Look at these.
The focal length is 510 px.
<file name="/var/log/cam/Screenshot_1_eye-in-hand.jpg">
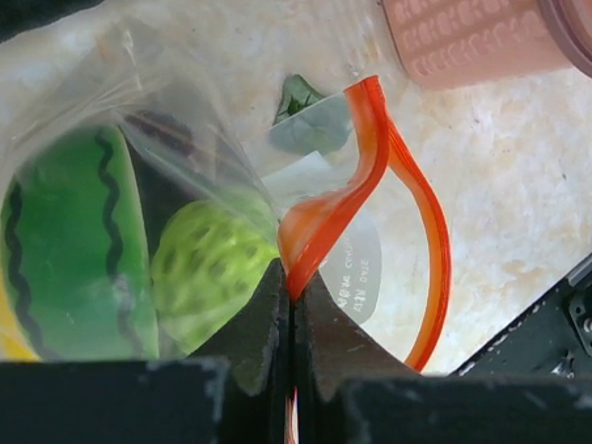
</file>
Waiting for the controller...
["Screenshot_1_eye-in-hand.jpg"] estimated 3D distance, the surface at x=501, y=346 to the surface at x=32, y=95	425mm
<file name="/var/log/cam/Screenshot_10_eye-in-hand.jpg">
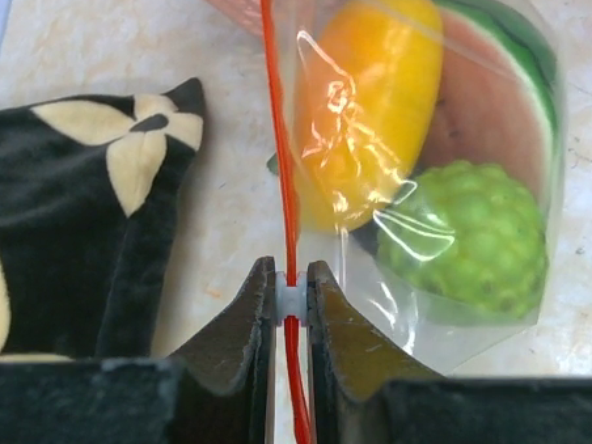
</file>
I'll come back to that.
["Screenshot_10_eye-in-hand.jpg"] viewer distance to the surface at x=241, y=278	420mm
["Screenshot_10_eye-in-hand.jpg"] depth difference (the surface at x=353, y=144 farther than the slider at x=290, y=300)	80mm
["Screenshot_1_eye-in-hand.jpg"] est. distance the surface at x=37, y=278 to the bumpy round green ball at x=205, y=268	73mm
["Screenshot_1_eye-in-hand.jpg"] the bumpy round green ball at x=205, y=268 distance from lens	241mm
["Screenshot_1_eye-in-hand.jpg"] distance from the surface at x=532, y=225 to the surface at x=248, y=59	304mm
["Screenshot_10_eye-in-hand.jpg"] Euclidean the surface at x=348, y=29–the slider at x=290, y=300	137mm
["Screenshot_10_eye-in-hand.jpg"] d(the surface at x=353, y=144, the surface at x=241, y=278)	226mm
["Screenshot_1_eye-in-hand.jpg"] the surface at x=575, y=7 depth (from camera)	246mm
